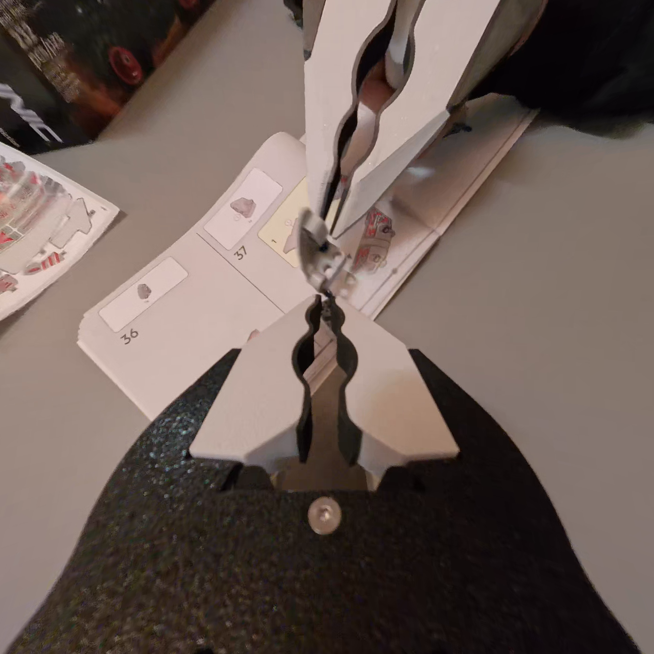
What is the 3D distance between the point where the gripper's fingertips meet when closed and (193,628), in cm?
12.9

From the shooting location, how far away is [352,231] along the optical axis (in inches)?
7.01

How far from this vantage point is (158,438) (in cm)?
6.7

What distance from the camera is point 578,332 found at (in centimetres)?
16.1

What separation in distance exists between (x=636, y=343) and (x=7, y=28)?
39.7cm

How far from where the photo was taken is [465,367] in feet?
0.51

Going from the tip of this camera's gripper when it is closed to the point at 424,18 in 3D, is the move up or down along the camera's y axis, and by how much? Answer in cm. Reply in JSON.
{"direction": "up", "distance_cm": 10.1}

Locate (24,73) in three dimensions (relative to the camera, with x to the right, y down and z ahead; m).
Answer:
(-0.183, -0.154, 0.166)

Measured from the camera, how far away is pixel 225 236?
0.18m

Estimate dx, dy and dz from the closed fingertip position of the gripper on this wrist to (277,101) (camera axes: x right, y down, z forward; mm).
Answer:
(-40, -170, 71)

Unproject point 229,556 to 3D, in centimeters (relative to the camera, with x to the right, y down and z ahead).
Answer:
(-1.6, 3.8, 4.5)

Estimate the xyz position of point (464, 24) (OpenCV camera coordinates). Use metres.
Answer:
(0.051, -0.111, 0.101)

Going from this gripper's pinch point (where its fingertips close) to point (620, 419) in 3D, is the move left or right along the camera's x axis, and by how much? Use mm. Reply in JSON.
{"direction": "right", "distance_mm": 155}

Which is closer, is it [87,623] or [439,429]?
[87,623]

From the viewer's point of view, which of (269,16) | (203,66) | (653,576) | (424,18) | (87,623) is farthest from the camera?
(269,16)

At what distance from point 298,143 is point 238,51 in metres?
0.15

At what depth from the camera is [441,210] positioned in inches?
7.40

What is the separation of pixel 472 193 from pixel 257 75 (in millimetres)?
206

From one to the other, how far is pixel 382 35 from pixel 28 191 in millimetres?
247

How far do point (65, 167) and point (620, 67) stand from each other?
1.283ft

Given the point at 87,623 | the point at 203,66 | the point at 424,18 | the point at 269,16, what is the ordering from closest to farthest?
the point at 87,623 → the point at 424,18 → the point at 203,66 → the point at 269,16

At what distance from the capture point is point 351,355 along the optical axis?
0.10m

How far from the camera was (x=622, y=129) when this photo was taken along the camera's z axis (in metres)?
0.21

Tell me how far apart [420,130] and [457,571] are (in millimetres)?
135

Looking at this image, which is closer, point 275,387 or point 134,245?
point 275,387

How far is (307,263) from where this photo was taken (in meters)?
0.13

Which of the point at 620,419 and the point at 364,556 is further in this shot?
the point at 620,419
